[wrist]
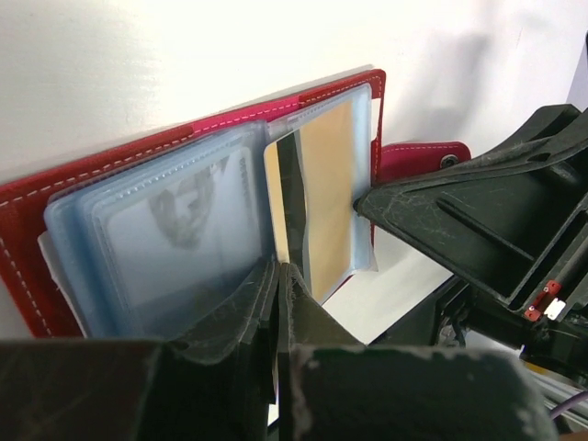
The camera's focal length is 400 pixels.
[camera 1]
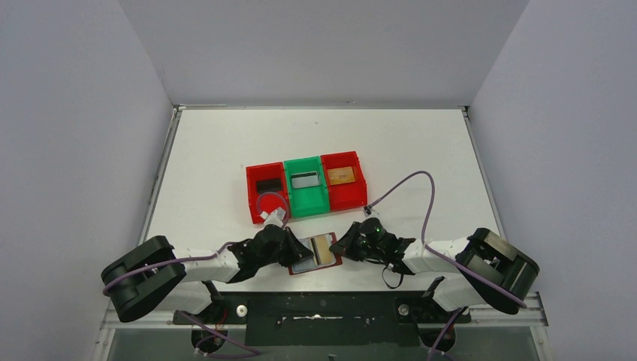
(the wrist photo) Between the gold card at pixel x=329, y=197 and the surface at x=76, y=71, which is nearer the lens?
The surface at x=76, y=71

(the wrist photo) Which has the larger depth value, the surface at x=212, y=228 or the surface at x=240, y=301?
The surface at x=212, y=228

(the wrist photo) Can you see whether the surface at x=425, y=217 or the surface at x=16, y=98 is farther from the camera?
The surface at x=425, y=217

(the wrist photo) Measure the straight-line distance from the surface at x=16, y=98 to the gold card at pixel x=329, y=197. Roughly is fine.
11 cm

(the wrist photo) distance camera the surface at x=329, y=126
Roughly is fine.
15 cm

